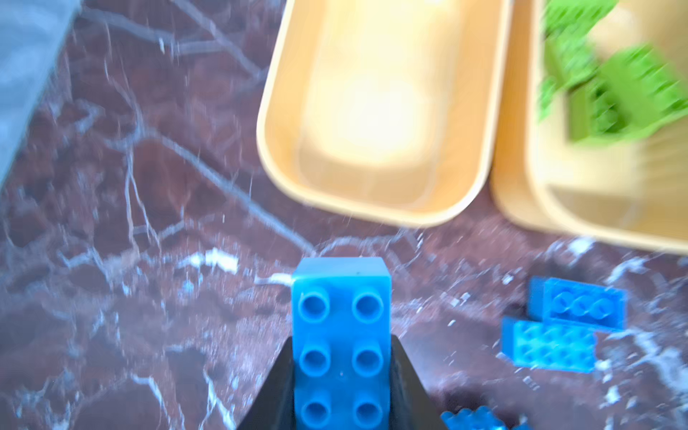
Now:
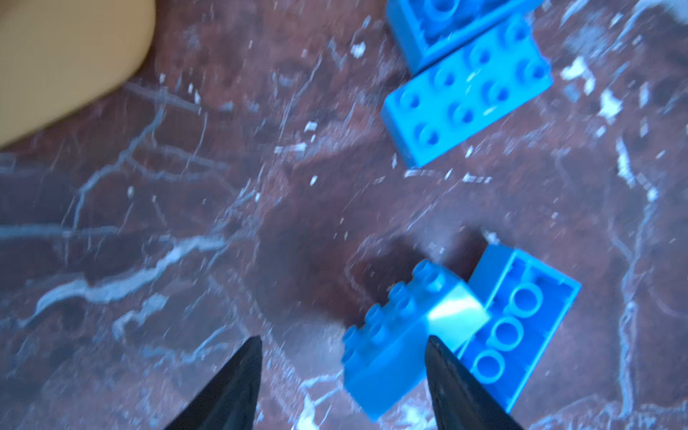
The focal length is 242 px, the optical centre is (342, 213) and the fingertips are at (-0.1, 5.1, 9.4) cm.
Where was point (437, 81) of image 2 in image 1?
[545, 334]
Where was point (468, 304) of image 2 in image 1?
out of view
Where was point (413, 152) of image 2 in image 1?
[516, 356]
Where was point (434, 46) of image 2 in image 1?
[552, 318]
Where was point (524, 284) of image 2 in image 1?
out of view
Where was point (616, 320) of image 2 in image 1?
out of view
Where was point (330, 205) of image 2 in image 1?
[452, 341]
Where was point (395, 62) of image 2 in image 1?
[521, 297]
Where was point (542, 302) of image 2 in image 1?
out of view
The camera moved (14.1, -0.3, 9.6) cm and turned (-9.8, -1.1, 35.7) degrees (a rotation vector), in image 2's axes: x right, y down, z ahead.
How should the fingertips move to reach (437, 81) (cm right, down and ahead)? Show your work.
In image 1: (545, 334)
Lens distortion: small
Without the rotation = (545, 334) rotated by (9.8, 1.1, -35.7) degrees = (568, 152)
Parallax in x = 568 - 437 = 131 px
Pixels from centre = 568 - 342 = 226 px
Depth = (focal length * move right - pixels from centre * move ahead) / parallax = (242 * 14.1 - 226 * 9.6) / 131 = (3412.2 - 2169.6) / 131 = 1242.6 / 131 = 9.5 cm
Right of the camera ~ 3.7 cm
Down from the camera ~ -4.8 cm
From the fingertips = (right, down, depth) - fingertips = (3.7, -4.8, 9.5) - (-0.1, 5.1, 9.4) = (3.8, -9.9, 0.1) cm
Between the fingers? no
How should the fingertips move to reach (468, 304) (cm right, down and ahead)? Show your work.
In image 1: out of view, so can't triangulate
Estimated depth ~ 9.7 cm
Right of the camera ~ 5.0 cm
Down from the camera ~ 3.4 cm
From the fingertips = (right, down, depth) - fingertips = (5.0, 3.4, 9.7) - (-0.1, 5.1, 9.4) = (5.1, -1.7, 0.3) cm
Between the fingers? no
